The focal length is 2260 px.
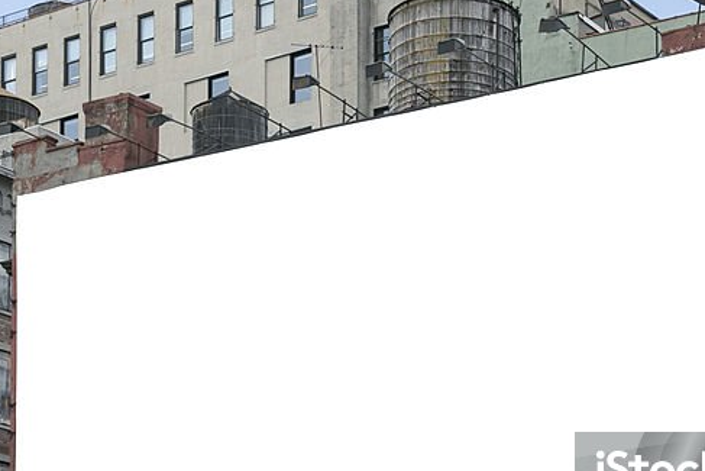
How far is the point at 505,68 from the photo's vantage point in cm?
5745

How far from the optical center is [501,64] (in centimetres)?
5721

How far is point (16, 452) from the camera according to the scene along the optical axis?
54615mm

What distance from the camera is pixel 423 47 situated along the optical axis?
56699 millimetres

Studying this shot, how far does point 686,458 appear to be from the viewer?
44.9 meters

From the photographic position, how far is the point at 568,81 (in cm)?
4819

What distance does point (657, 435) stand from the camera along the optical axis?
45.1 metres

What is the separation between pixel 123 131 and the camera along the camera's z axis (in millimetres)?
56151

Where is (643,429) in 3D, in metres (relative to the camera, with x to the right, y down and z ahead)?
(5.86, 3.91, 45.27)

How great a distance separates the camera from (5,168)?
6708 cm
